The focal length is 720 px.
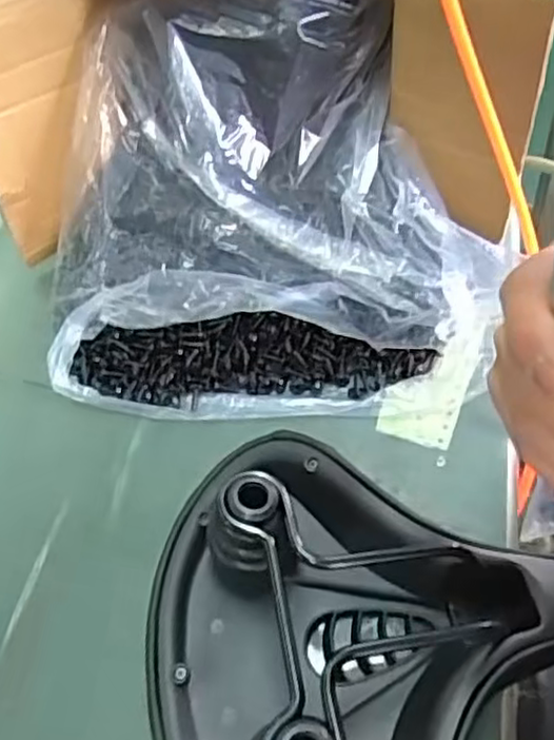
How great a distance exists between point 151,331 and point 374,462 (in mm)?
206

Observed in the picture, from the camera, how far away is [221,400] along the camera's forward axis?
1.839ft

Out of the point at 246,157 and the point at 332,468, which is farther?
the point at 246,157

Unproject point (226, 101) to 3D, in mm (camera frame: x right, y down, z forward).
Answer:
(-39, -210, 543)

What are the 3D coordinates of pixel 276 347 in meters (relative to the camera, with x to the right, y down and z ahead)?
(0.000, -0.019, 0.575)

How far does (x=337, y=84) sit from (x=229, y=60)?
3.52 inches

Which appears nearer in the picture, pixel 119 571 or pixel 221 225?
pixel 119 571

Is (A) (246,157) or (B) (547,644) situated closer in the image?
(B) (547,644)

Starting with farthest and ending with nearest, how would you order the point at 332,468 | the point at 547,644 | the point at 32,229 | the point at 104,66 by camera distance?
the point at 32,229
the point at 104,66
the point at 332,468
the point at 547,644

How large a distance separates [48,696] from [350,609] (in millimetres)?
192

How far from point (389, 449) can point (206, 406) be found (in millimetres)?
143

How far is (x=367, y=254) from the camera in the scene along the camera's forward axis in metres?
0.550

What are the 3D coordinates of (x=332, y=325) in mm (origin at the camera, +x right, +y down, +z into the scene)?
(42, -35, 542)

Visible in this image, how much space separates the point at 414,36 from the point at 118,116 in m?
0.243

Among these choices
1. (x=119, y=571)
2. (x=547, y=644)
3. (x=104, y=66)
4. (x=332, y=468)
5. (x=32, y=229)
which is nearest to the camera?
(x=547, y=644)

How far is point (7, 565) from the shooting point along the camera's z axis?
503mm

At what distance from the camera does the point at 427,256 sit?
53.8cm

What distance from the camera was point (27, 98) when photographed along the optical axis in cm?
54.9

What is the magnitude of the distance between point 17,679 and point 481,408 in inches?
13.95

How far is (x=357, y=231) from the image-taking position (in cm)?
55.0

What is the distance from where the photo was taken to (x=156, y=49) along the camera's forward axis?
0.520 meters

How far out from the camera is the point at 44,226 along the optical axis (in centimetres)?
62.9

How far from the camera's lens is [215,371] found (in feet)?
1.871
